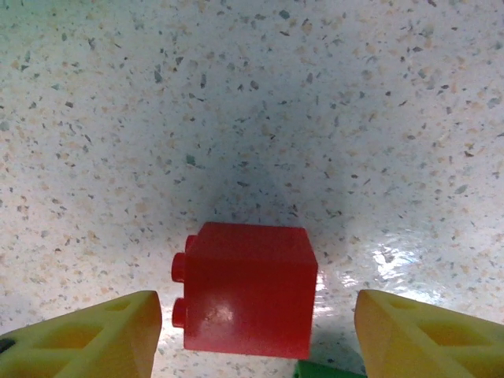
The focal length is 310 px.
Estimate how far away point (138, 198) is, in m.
0.117
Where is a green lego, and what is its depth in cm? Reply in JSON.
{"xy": [302, 366], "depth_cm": 12.6}
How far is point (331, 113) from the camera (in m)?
0.108
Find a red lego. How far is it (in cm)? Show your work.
Position in the image: (247, 276)
Endpoints: (183, 283), (314, 294)
Size in the image = sqrt((314 - 183)^2 + (294 - 283)^2) = 131 px
True size: about 3.8 cm
Depth = focal length * true size / size in the image = 310 * 3.8 / 131 = 9.0 cm
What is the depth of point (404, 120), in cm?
10.7
